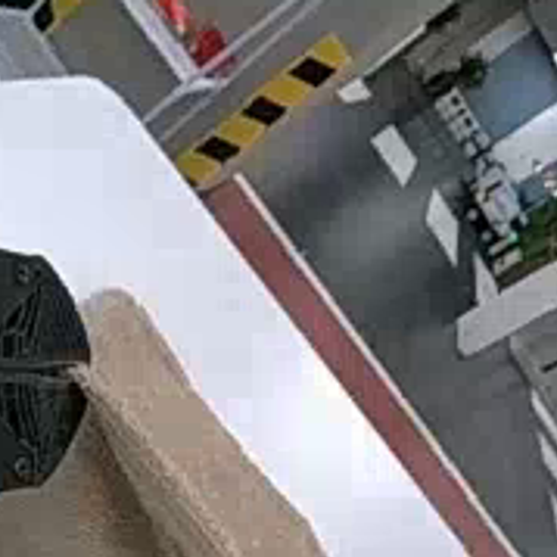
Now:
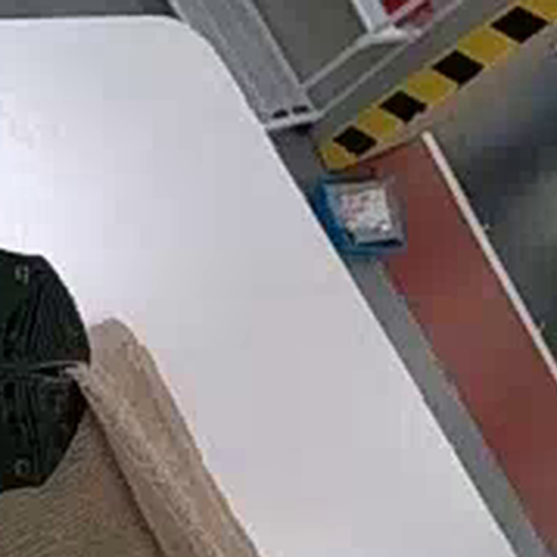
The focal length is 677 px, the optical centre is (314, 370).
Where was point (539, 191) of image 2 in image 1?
[344, 219]
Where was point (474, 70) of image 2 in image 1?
[278, 112]
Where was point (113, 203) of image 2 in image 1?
[94, 211]
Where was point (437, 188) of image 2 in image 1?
[255, 222]
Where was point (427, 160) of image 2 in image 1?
[242, 198]
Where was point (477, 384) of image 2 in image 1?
hidden
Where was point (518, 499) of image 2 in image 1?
hidden
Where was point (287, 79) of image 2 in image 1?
hidden
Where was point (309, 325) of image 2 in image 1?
[234, 297]
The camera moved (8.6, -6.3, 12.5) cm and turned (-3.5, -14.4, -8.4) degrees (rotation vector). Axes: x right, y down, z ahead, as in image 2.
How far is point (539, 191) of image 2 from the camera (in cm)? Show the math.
Same point in image 1: (344, 219)
Lens distortion: small
With the camera's turn undone = (344, 219) rotated by (3.5, 14.4, 8.4) degrees = (548, 186)
Parallax in x = 548 - 539 = 9 px, too small to triangulate
Estimated depth ≈ 387.4 cm
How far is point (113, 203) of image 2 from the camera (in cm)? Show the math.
Same point in image 1: (94, 211)
Lens distortion: small
With the camera's turn undone = (94, 211) rotated by (3.5, 14.4, 8.4) degrees = (296, 157)
Parallax in x = 296 - 113 = 183 px
Pixels from centre = 296 - 314 = -18 px
Depth = (focal length × move right - pixels from centre × move ahead) / parallax = (677 × 8.6 - (-18) × 12.5) / 183 = (5822.2 - (-225)) / 183 = 6047.2 / 183 = 33.0 cm
